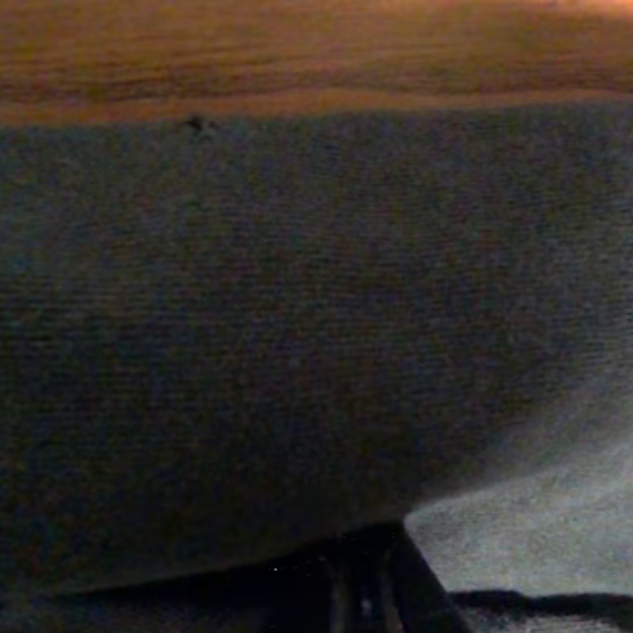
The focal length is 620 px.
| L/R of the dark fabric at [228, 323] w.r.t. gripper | Left |
